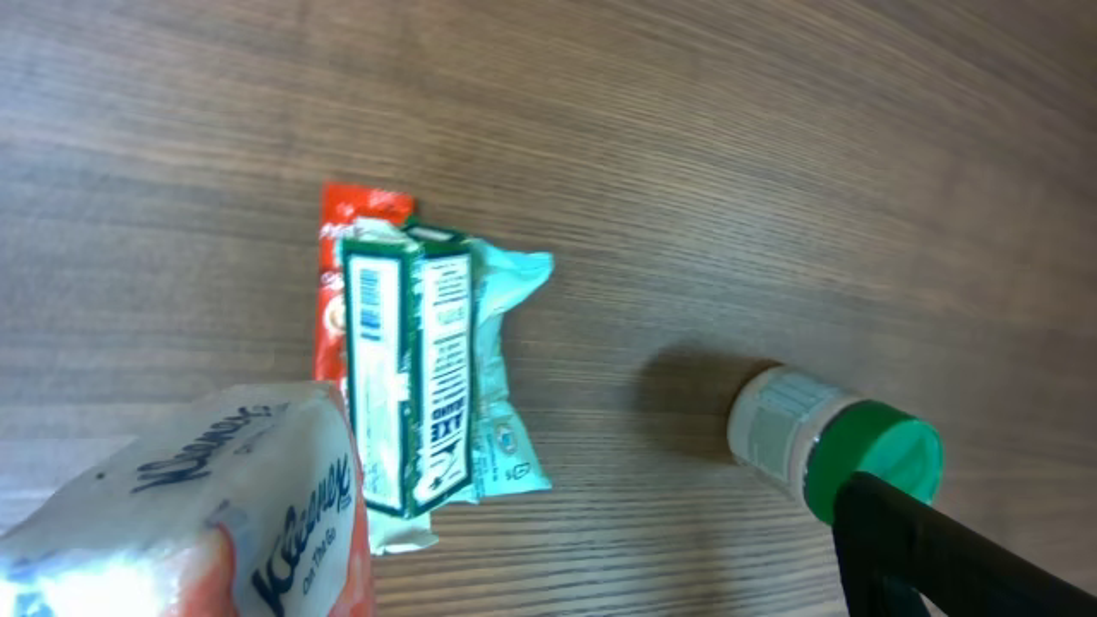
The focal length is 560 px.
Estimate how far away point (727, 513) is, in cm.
33.9
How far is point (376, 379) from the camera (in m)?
0.177
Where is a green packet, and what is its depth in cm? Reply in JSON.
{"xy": [405, 266], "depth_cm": 16.7}
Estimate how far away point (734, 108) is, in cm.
27.8
